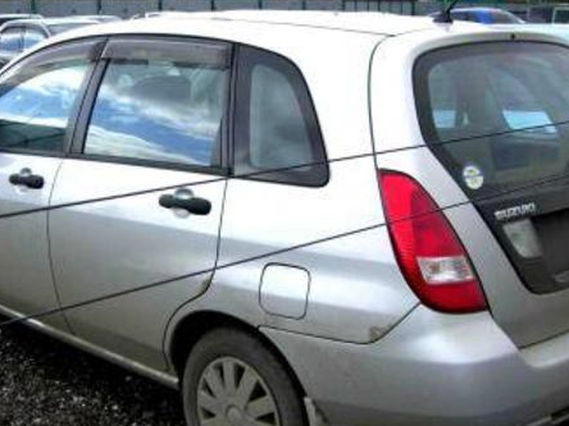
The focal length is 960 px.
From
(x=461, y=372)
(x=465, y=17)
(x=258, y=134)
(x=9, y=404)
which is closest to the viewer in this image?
(x=461, y=372)

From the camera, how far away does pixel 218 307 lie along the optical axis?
318 cm

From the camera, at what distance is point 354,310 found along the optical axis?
9.30 ft

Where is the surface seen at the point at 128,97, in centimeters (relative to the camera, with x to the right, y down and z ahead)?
(-61, -45, 377)

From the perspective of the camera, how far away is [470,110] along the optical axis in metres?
3.18

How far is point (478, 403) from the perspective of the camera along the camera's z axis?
9.08 ft

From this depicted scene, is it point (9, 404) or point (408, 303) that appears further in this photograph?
point (9, 404)

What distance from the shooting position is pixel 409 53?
3075 mm

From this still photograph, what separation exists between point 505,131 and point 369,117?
1.78ft

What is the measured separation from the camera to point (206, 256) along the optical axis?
324 centimetres

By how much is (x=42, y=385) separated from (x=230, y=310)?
1.58m

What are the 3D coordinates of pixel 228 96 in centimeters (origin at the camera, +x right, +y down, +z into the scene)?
(-20, -41, 337)

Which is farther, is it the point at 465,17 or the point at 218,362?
the point at 465,17

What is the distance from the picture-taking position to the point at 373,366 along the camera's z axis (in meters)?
2.82

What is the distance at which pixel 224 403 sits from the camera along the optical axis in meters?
3.31

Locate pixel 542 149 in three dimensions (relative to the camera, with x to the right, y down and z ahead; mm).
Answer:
(887, -220, 3301)

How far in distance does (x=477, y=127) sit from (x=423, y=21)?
1.85 feet

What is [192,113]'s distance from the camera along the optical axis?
351 centimetres

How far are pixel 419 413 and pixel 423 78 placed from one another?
1.05 m

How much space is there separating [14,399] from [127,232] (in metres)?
1.21

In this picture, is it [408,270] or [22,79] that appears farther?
[22,79]

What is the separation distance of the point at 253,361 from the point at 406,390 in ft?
1.90

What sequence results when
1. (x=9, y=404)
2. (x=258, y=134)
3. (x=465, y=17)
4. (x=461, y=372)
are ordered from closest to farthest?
1. (x=461, y=372)
2. (x=258, y=134)
3. (x=9, y=404)
4. (x=465, y=17)
